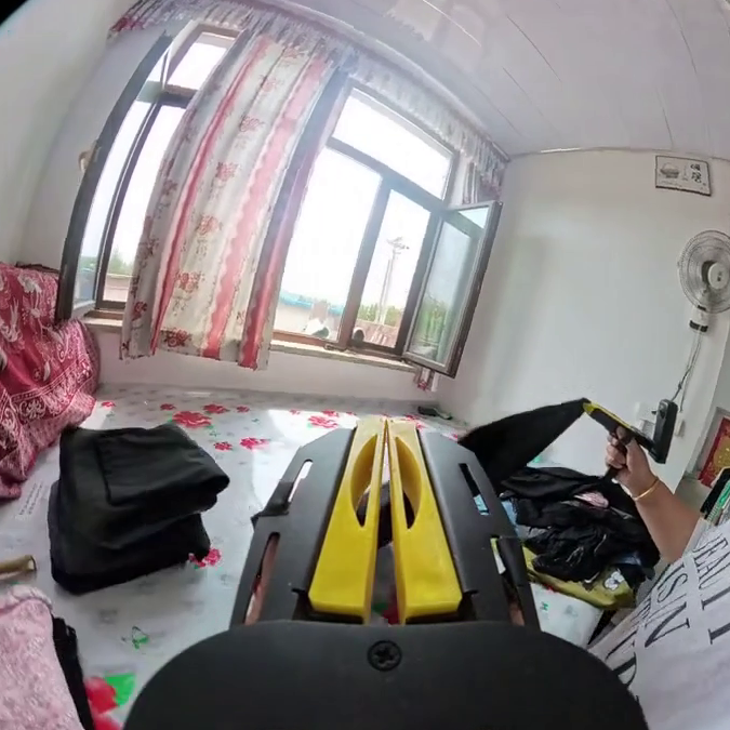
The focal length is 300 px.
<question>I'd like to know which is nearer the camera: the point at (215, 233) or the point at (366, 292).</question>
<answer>point at (215, 233)</answer>
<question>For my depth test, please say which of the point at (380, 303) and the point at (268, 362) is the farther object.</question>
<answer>point at (380, 303)</answer>
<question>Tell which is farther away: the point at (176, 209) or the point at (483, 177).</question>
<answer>point at (483, 177)</answer>
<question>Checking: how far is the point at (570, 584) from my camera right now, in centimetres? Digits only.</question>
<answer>69</answer>
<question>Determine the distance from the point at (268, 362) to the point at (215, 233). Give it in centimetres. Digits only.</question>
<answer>93</answer>
